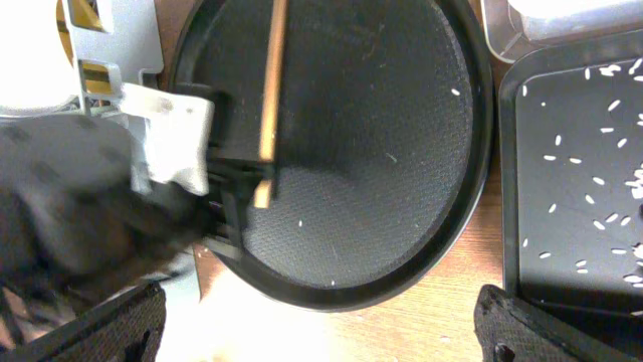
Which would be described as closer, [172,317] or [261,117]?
[261,117]

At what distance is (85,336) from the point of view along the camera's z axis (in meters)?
0.06

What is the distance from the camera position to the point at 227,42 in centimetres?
36.4

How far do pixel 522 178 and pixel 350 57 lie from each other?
172 millimetres

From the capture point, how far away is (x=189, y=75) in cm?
39.6

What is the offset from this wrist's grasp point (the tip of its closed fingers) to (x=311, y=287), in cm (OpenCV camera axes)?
(-0.7, 7.9, 25.3)

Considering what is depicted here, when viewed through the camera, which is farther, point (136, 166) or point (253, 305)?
point (253, 305)

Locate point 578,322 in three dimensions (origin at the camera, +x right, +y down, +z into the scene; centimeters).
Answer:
(18.5, 10.2, 23.1)

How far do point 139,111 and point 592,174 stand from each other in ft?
1.04

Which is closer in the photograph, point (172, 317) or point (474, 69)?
point (474, 69)

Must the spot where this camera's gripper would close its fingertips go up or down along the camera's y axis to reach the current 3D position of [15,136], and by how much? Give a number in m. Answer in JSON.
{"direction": "up", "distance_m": 0.054}

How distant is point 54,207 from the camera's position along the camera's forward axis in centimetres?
13.4

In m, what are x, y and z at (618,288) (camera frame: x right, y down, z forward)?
(0.202, 0.073, 0.218)

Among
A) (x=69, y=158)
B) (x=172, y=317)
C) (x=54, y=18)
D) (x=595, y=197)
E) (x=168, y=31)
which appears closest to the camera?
(x=69, y=158)

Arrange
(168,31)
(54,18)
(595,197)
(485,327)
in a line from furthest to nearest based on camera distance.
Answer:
(168,31)
(54,18)
(595,197)
(485,327)

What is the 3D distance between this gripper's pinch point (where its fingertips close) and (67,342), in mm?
58

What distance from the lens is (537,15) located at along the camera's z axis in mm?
183

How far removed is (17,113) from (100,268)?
1.290ft

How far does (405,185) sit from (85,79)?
359mm

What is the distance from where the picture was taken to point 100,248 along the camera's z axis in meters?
0.16

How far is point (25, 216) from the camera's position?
134 millimetres

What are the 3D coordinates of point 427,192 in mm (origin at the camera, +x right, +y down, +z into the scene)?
(91, 10, 272)

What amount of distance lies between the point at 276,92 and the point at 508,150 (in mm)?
220

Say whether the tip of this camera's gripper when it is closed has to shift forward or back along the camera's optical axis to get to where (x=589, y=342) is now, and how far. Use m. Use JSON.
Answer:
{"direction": "back", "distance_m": 0.034}

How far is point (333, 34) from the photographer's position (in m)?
0.30

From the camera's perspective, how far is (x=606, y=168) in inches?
8.37

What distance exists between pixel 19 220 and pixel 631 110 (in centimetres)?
33.2
